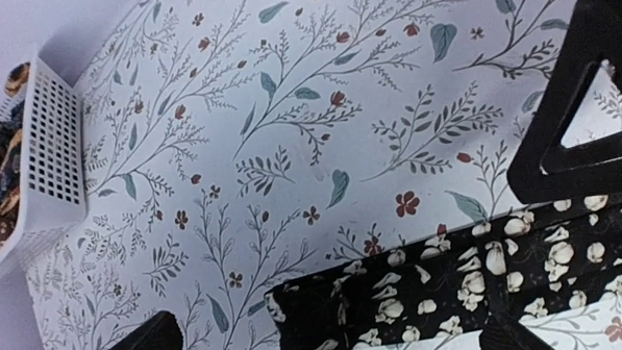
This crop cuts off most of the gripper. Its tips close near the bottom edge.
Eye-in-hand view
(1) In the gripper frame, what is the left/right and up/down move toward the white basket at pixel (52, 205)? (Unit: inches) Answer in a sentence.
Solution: It's 11.7 inches to the left and 3.5 inches down in the gripper's frame.
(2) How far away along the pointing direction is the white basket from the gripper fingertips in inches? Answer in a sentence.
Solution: The axial distance from the jaws to the white basket is 7.2 inches.
